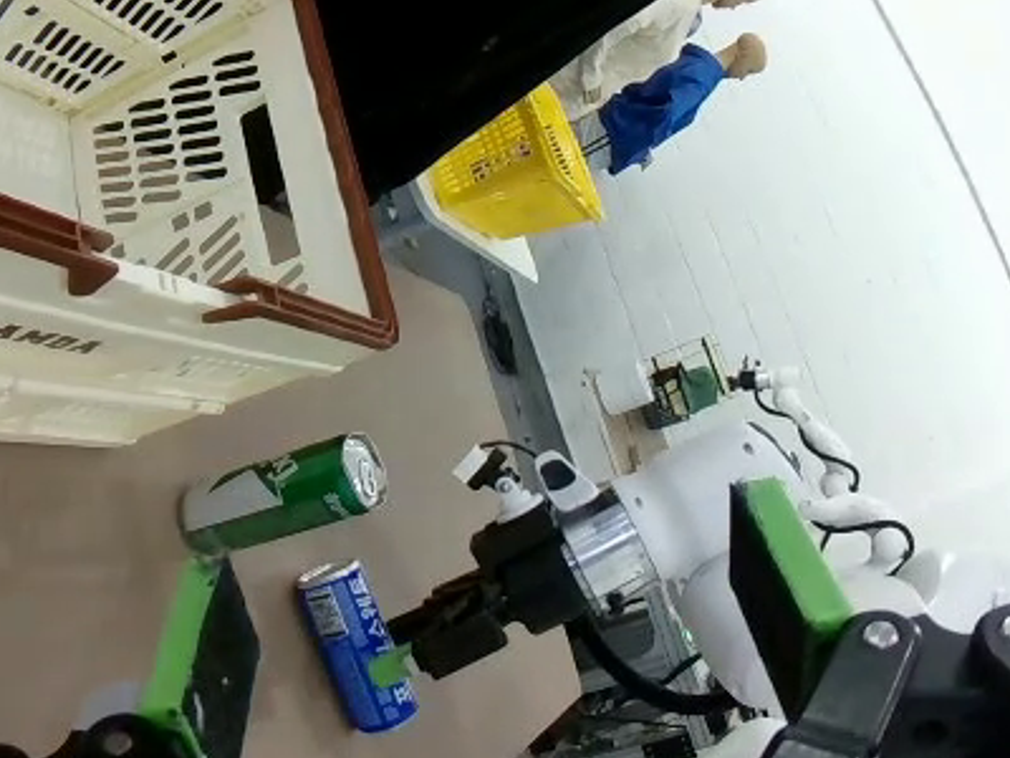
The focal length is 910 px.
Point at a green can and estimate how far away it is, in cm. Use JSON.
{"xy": [324, 483], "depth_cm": 54.2}
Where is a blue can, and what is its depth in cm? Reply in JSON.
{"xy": [347, 625], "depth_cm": 64.0}
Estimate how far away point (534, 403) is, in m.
4.68
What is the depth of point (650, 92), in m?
3.52
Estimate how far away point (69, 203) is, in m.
0.58
